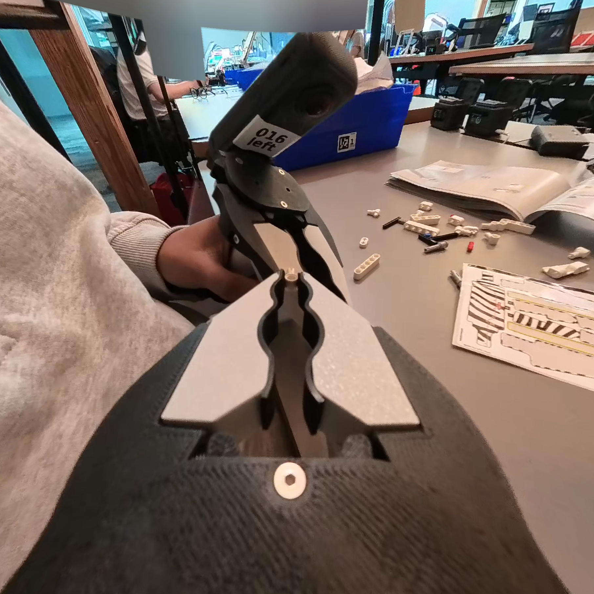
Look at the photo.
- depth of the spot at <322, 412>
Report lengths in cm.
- Approximately 7.1 cm.
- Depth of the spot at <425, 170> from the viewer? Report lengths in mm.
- Approximately 424 mm.
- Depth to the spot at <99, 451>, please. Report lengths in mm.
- Approximately 57 mm.
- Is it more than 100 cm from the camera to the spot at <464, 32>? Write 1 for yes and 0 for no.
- 1
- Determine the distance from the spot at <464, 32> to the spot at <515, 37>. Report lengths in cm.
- Approximately 434.5 cm.
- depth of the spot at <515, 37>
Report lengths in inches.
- Approximately 193.0 in.
